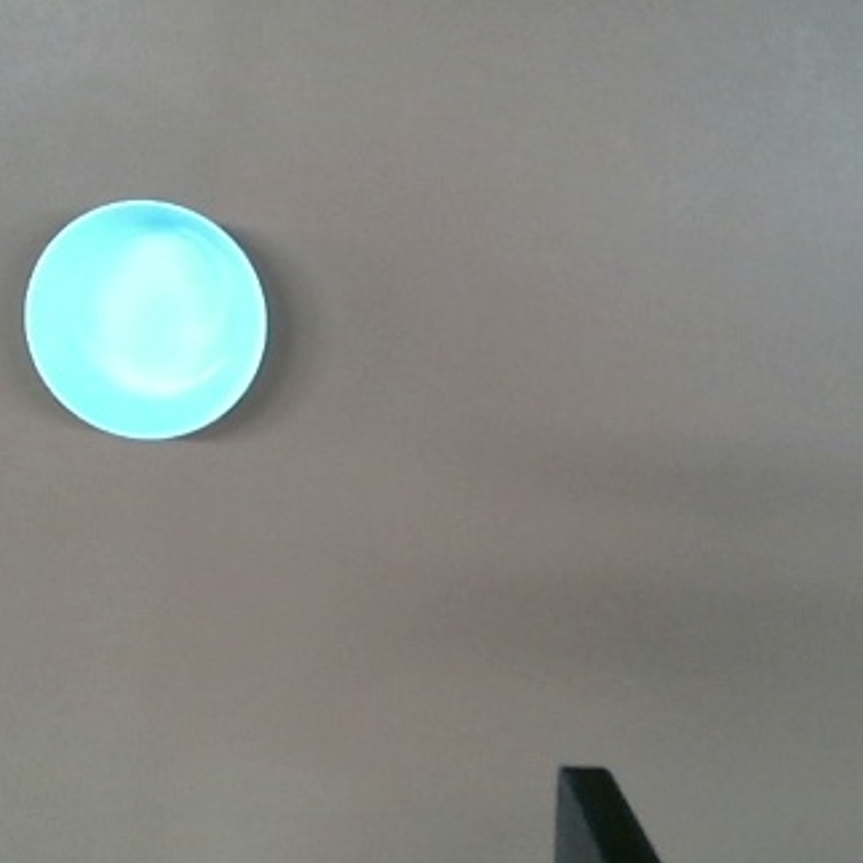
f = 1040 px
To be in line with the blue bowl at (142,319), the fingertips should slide 0.09 metres left.
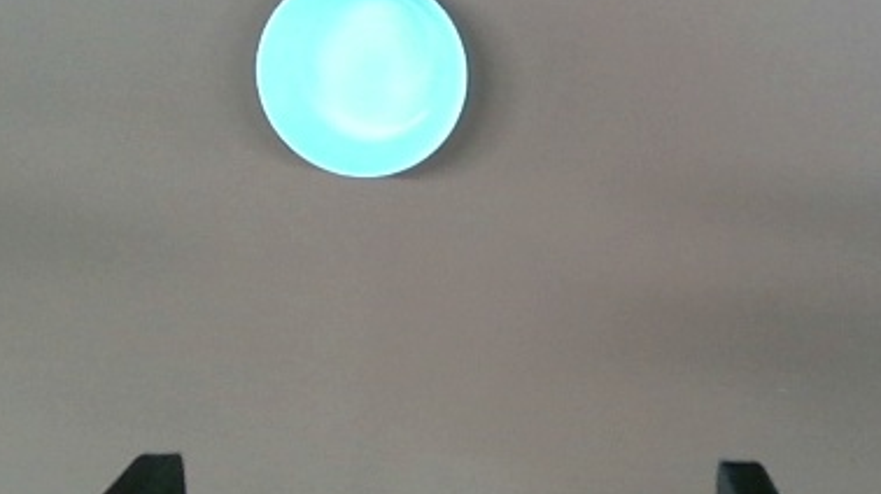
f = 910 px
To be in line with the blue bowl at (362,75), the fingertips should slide 0.08 metres left.
